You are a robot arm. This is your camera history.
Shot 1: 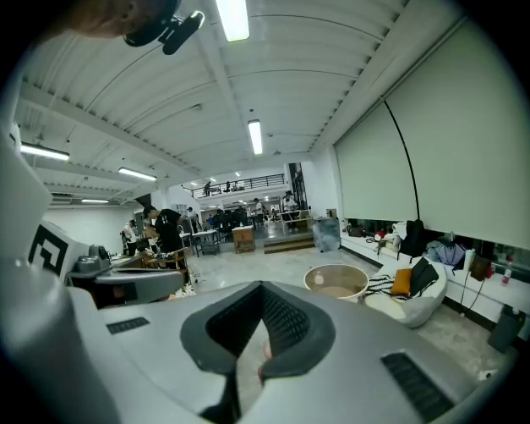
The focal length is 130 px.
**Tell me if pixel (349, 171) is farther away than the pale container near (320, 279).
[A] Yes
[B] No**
[A]

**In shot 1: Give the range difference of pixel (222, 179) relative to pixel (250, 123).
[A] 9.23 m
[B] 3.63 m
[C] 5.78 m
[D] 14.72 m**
[B]

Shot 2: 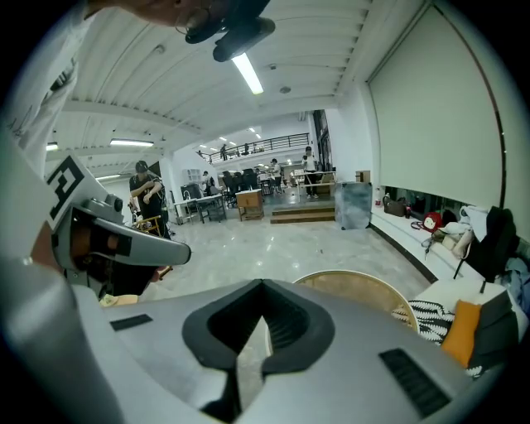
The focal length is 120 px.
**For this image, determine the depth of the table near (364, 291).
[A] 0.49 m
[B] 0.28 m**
[A]

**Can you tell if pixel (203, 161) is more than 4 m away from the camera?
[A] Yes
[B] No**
[A]

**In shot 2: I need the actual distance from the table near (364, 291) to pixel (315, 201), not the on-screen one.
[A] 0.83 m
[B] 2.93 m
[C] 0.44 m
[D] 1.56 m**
[B]

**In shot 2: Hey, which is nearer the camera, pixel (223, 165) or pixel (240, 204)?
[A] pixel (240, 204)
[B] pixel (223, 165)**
[A]

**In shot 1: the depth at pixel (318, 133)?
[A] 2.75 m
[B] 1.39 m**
[A]

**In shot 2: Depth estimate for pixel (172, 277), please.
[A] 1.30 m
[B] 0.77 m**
[A]

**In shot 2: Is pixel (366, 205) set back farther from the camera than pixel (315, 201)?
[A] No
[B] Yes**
[A]

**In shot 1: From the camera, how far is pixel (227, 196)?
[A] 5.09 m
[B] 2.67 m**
[A]

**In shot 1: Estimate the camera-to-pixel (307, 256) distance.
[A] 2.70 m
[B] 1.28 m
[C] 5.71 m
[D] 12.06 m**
[A]

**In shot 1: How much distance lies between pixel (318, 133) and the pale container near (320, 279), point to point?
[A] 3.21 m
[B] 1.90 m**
[A]

